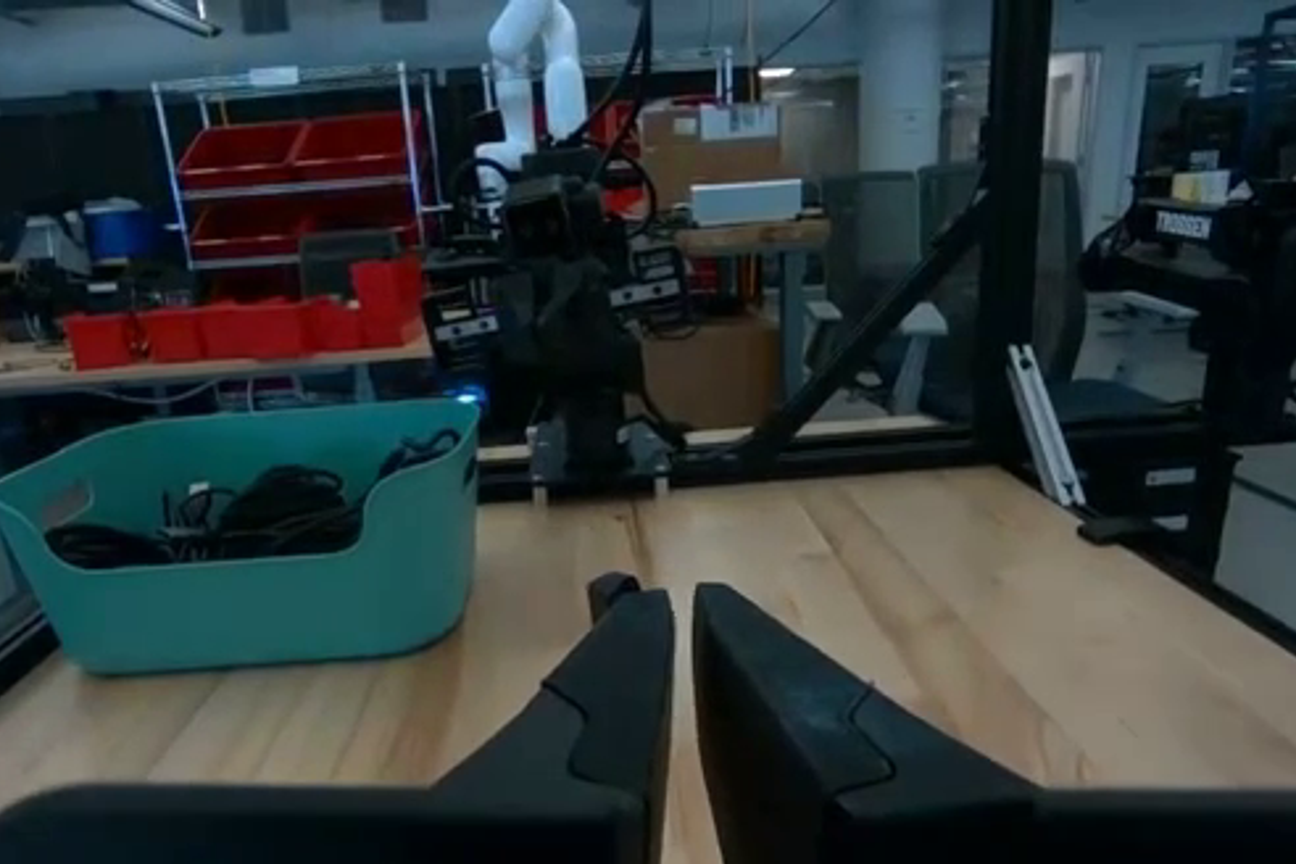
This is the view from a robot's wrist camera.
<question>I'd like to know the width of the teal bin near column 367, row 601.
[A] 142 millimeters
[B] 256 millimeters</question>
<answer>B</answer>
